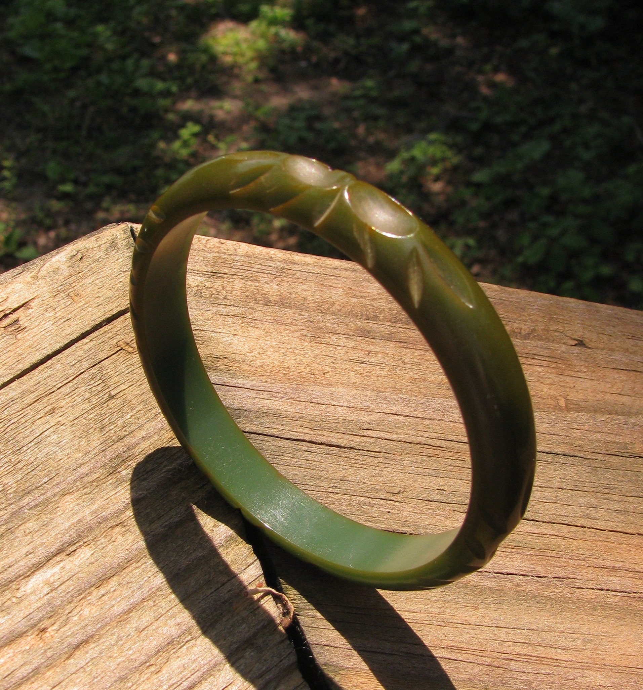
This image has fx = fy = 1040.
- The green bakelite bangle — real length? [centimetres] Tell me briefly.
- around 7.3 cm
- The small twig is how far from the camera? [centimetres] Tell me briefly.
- The depth is 18.1 cm.
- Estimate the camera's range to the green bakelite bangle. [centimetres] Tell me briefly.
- Approximately 14.3 cm.
